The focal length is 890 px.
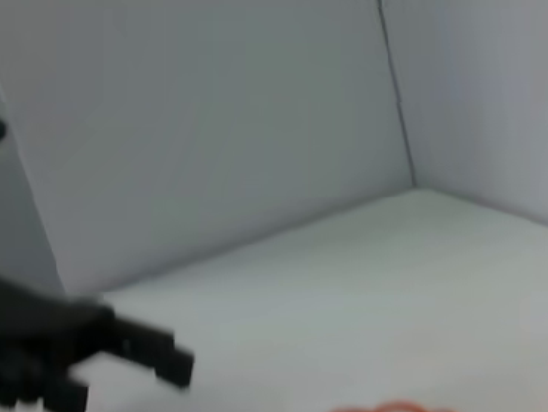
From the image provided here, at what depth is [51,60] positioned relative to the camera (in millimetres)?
873

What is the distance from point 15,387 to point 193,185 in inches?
20.50

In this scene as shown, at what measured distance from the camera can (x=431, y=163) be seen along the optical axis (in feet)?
3.264

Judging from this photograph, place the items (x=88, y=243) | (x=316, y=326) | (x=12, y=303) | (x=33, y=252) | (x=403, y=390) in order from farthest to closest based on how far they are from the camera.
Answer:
(x=33, y=252) > (x=88, y=243) > (x=316, y=326) > (x=403, y=390) > (x=12, y=303)

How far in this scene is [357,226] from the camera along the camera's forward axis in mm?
934

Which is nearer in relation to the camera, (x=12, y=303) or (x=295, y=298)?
(x=12, y=303)

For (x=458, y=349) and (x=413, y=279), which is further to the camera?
(x=413, y=279)

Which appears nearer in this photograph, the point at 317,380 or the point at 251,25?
the point at 317,380

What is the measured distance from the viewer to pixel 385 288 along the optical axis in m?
0.765

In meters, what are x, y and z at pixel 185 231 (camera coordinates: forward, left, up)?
(0.955, 0.094, -0.028)

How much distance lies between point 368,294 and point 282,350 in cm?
10.5

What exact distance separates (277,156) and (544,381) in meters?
0.470

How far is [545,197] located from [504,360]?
0.258 m

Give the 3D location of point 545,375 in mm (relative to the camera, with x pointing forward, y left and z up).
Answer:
(577, -171, -107)

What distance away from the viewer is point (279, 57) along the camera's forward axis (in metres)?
0.960

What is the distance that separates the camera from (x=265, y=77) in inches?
37.76

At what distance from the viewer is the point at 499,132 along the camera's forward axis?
857 mm

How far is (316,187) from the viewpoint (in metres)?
1.004

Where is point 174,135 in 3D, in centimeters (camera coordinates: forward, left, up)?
(93.2, 10.5, 7.4)

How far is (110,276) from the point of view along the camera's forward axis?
3.055ft

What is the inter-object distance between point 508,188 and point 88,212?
1.373ft

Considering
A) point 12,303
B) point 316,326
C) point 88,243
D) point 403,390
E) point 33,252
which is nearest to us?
point 12,303

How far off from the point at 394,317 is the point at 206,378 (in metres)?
0.153
